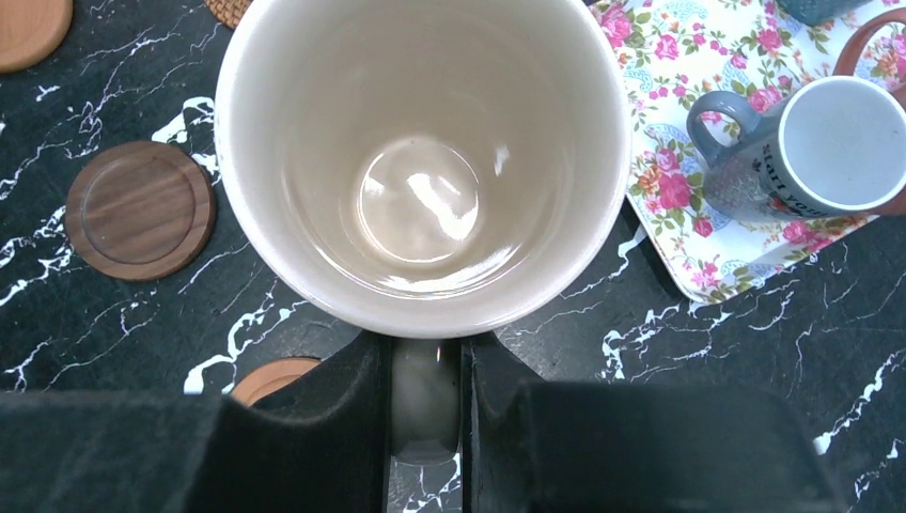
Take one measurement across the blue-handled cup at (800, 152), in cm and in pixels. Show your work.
Real span ≈ 6.2 cm
Edges: (793, 95), (808, 217)
Span in pixels = √((808 − 793)² + (217 − 95)²) = 123 px
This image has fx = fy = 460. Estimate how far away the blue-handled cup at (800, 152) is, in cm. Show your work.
Depth = focal length × real span / span in pixels = 460 × 6.2 / 123 = 23.2 cm
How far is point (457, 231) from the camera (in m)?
0.148
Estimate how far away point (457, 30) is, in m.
0.118
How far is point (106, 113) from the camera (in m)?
0.299
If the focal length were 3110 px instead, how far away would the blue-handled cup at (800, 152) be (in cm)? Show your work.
Depth = focal length × real span / span in pixels = 3110 × 6.2 / 123 = 156.8 cm
